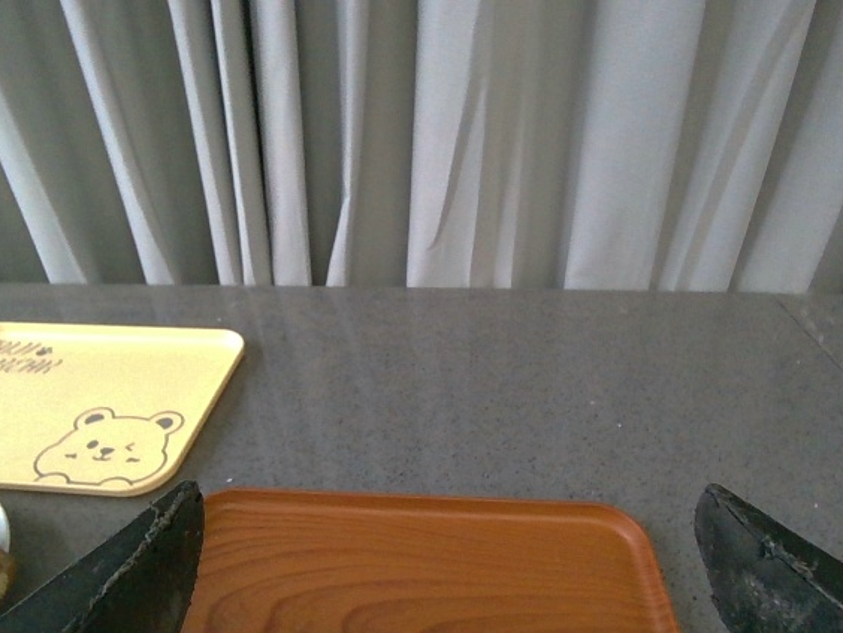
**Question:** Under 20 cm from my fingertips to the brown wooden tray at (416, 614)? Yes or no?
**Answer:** No.

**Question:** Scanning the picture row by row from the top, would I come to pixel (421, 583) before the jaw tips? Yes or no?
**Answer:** No.

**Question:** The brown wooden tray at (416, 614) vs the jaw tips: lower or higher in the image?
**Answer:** Lower.

